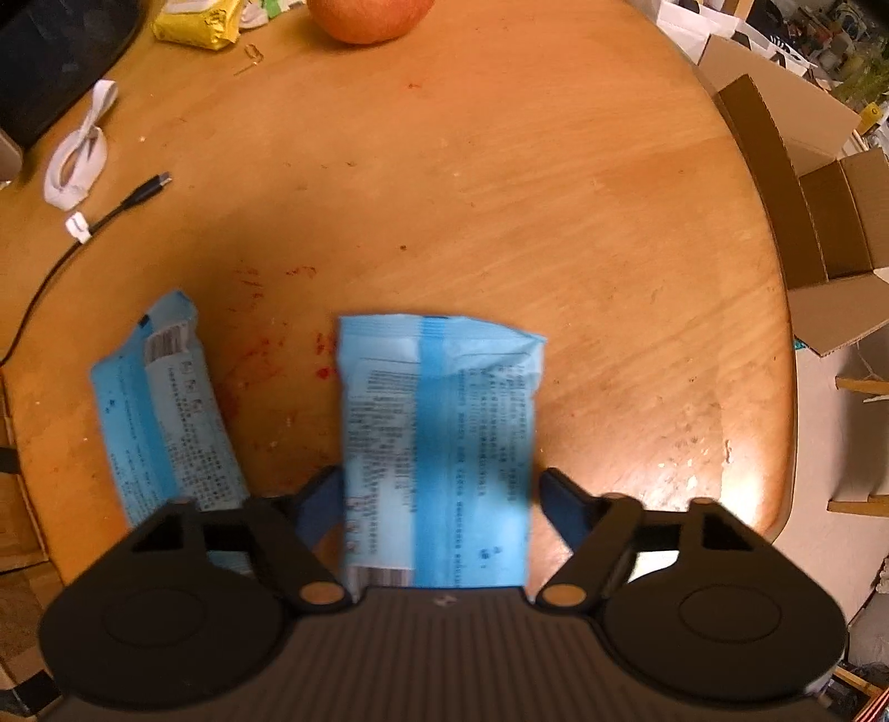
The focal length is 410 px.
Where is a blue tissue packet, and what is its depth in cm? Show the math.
Position in the image: (436, 392)
Opposite edges: (344, 455), (532, 449)
Apparent size = √((532 - 344)² + (455 - 449)²) = 188 px
Actual size ≈ 7.0 cm
Distance from the camera = focal length · actual size / apparent size = 410 · 7.0 / 188 = 15.3 cm
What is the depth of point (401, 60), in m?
0.189
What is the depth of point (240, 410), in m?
0.165
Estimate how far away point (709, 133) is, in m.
0.185
